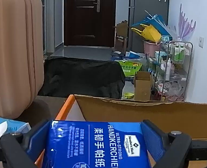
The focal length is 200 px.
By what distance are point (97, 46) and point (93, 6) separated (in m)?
0.902

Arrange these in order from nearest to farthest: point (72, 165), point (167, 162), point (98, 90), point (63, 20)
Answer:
point (167, 162), point (72, 165), point (98, 90), point (63, 20)

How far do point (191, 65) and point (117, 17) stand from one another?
111.06 inches

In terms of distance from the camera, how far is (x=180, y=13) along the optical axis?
2060mm

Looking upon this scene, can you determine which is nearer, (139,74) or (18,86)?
(18,86)

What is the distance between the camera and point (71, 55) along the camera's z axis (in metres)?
3.960

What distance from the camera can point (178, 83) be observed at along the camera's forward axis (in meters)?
1.890

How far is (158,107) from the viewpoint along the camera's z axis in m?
0.286

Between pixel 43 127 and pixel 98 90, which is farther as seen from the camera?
pixel 98 90

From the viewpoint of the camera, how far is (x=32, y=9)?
0.311m

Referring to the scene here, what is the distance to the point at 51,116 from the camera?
0.363m

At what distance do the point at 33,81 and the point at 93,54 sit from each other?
3.750 meters

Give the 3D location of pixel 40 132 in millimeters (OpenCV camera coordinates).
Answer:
(-38, 30, 117)

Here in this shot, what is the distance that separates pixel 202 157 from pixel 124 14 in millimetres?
4419

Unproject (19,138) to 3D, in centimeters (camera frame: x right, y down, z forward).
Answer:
(-4.5, 3.0, 10.1)

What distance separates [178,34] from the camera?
2.121m

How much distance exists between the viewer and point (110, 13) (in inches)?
166.22

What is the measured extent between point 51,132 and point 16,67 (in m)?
0.196

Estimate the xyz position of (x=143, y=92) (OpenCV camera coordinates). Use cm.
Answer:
(39.6, 8.8, 197.4)

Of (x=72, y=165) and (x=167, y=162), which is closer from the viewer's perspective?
(x=167, y=162)

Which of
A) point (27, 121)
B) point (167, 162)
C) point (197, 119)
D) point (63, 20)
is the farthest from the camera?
point (63, 20)

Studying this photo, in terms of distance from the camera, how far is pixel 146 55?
2559mm

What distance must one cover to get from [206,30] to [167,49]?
0.439 metres
